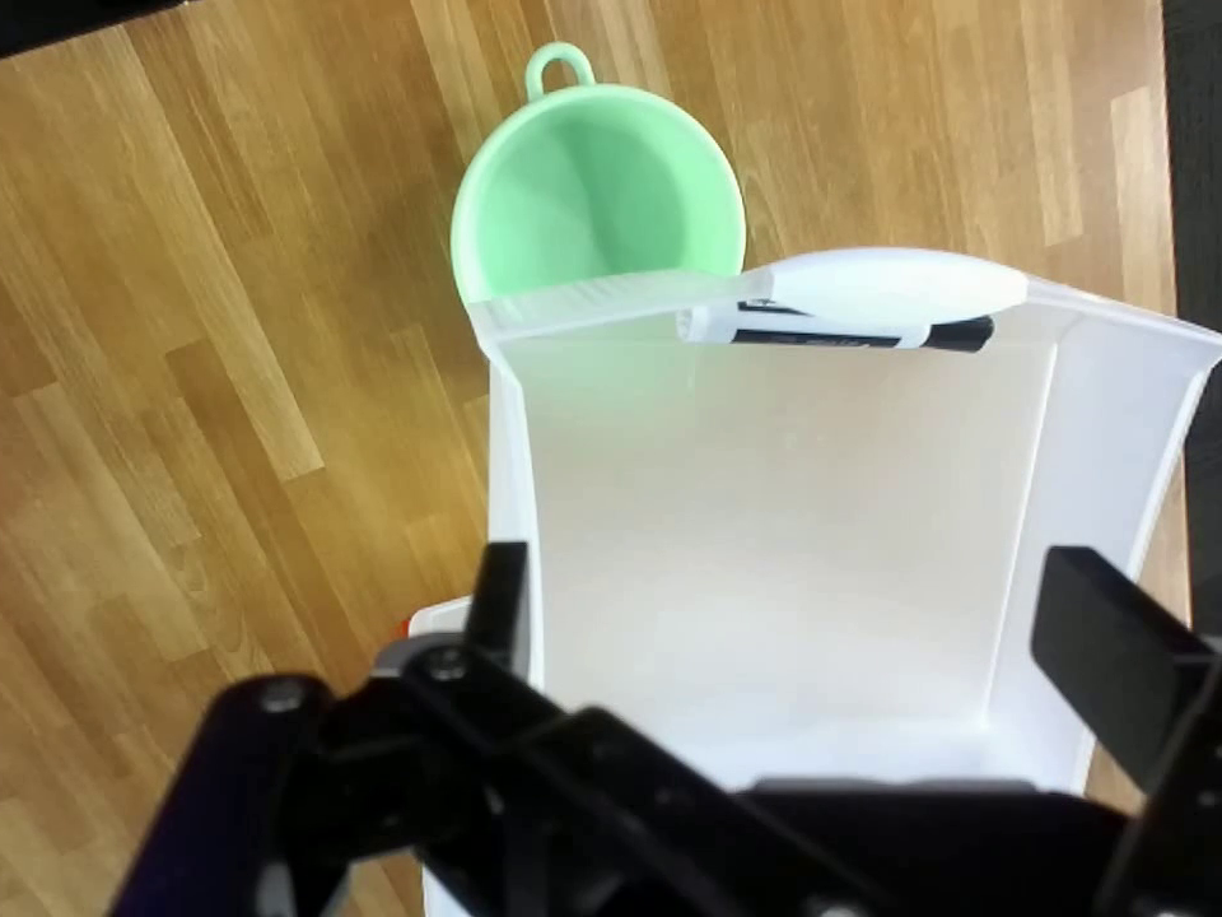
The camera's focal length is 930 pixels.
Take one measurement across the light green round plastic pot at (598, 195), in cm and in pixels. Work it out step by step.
Actual size ≈ 13.0 cm
Edge pixels: (463, 177), (721, 150)
Apparent size = √((721 − 463)² + (177 − 150)²) = 259 px
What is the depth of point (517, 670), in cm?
13.1
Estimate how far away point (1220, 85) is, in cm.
143.9
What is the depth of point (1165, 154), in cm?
60.8
